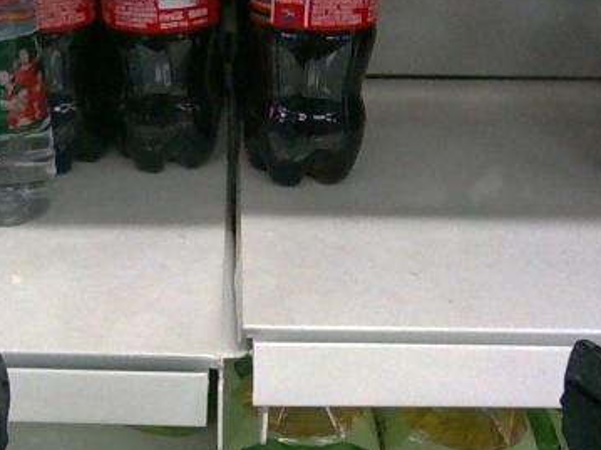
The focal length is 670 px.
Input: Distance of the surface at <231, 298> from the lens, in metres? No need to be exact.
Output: 0.36 m
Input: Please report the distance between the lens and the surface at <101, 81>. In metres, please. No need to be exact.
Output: 0.44 m
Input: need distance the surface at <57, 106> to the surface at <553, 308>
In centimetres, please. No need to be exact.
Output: 32 cm
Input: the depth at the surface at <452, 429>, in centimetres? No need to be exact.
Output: 37 cm
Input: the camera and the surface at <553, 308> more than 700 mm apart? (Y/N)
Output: N
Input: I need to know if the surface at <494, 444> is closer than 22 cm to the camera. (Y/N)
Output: N
